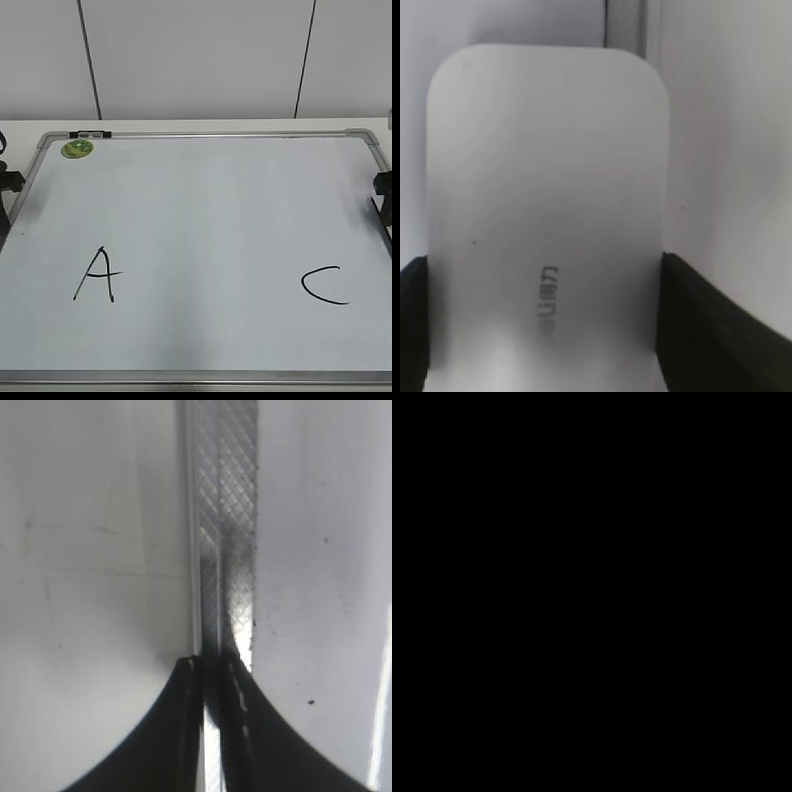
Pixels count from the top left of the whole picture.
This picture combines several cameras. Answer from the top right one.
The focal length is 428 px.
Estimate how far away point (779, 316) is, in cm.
17.5
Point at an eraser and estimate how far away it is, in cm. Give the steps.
Position in the image: (546, 175)
Opposite edges: (429, 232), (661, 234)
Size in pixels = sqrt((661 - 429)^2 + (234 - 232)^2) = 232 px
Real size ≈ 5.7 cm
Distance = focal length * real size / size in pixels = 428 * 5.7 / 232 = 10.5 cm
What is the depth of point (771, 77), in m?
0.162
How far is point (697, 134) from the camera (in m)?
0.165
